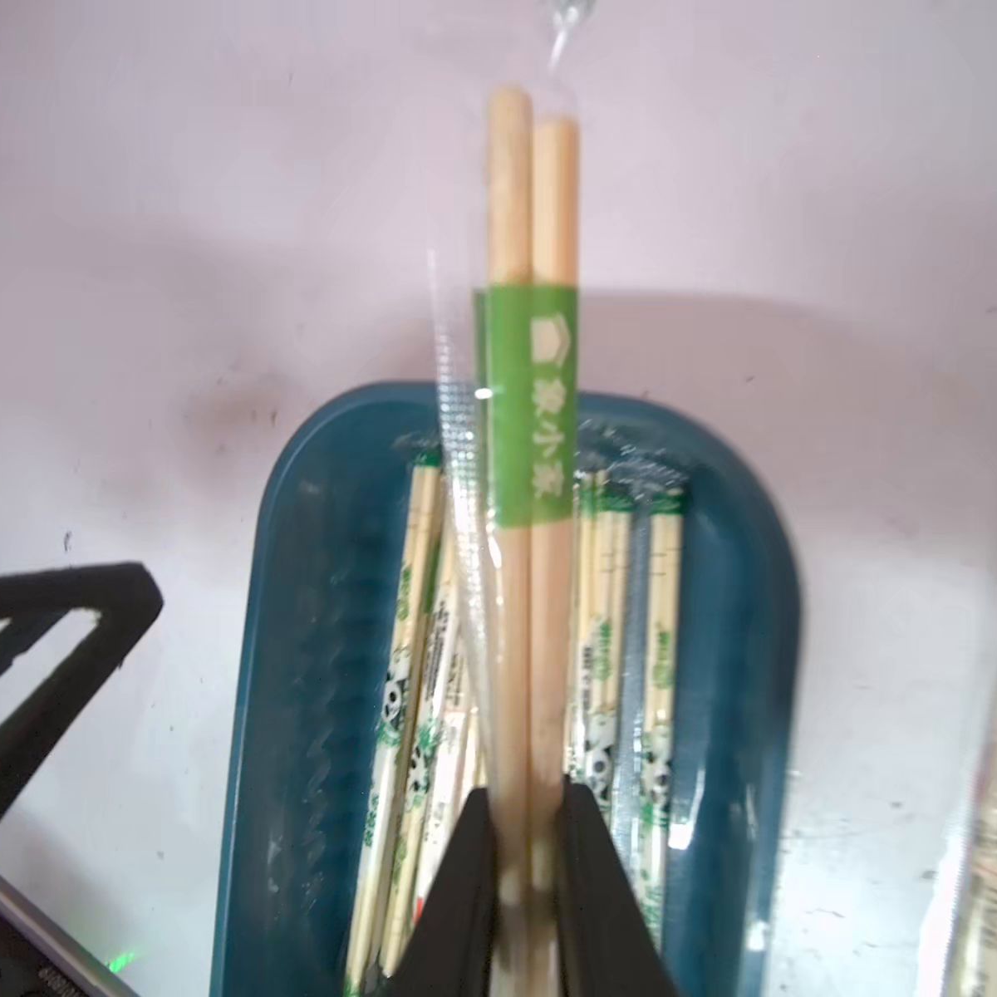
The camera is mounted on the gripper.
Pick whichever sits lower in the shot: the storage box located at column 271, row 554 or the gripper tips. The gripper tips are lower in the shot.
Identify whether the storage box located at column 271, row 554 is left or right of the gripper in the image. Pretty sure it's left.
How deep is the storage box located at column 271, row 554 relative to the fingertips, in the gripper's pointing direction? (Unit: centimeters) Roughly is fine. 10 centimeters from the fingertips.
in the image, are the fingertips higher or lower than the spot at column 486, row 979 In the image, the fingertips appear higher than the spot at column 486, row 979.
